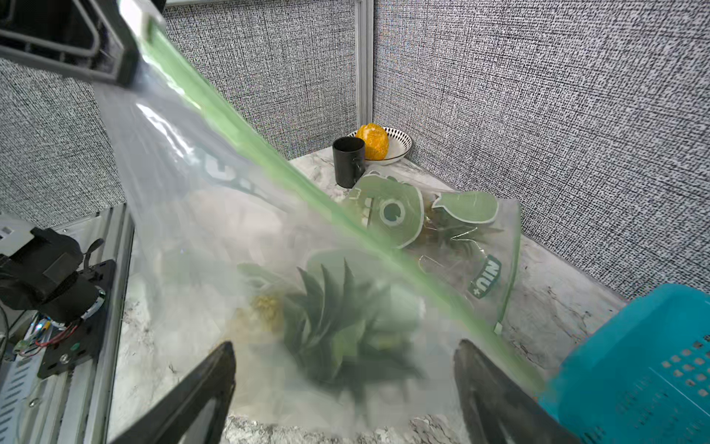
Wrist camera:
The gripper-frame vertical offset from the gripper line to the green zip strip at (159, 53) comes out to 0.097 m up.
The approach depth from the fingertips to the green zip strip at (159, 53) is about 0.044 m.
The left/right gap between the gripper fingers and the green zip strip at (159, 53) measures 0.070 m left.
